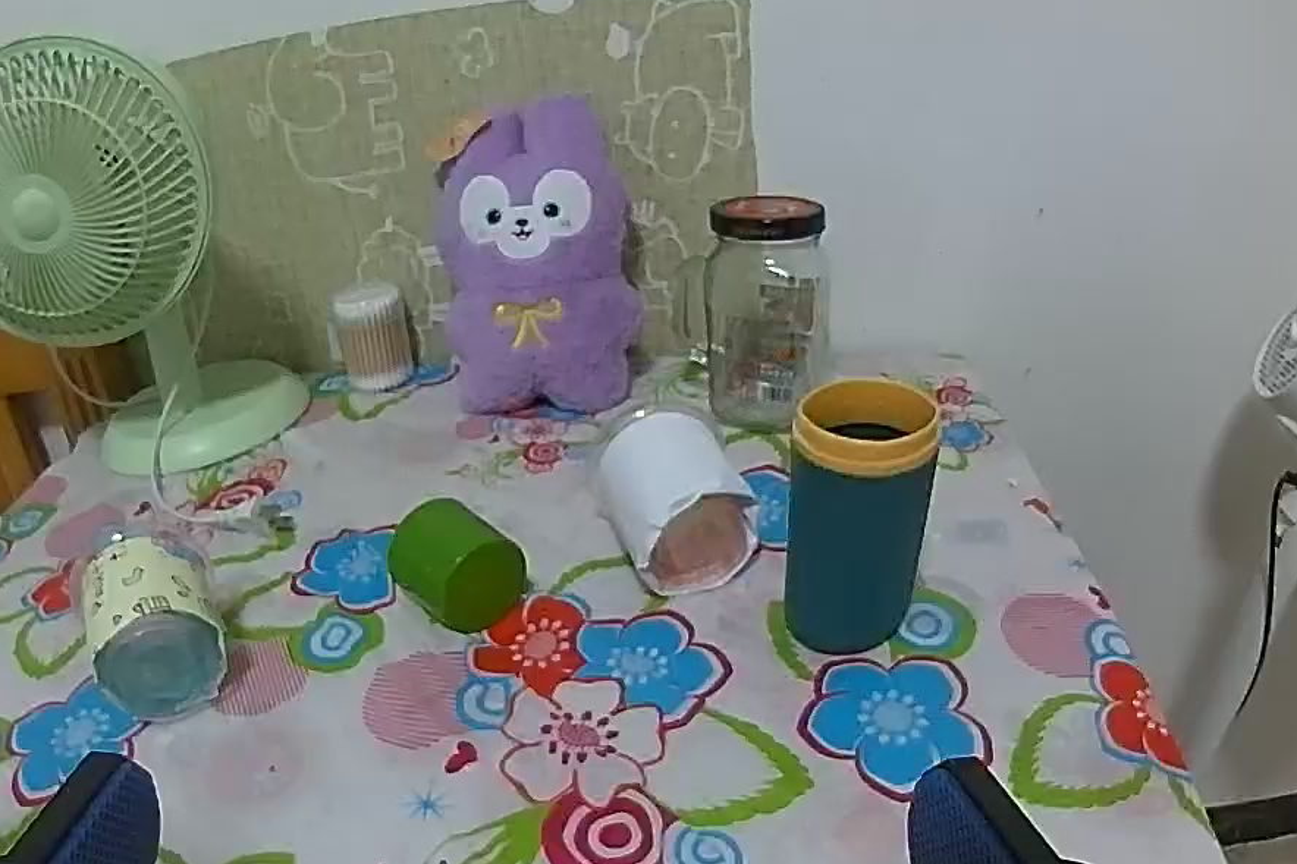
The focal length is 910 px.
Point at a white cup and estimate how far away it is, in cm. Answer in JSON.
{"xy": [675, 499], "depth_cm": 39.8}
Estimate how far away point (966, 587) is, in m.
0.402
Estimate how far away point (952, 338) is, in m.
0.652
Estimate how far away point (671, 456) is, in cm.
41.9
